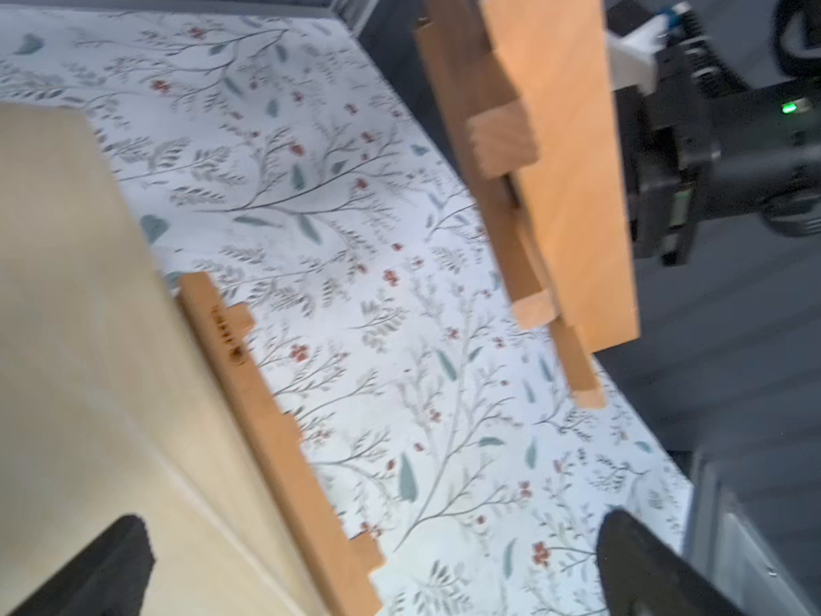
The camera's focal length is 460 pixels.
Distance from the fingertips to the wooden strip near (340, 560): 146 mm.
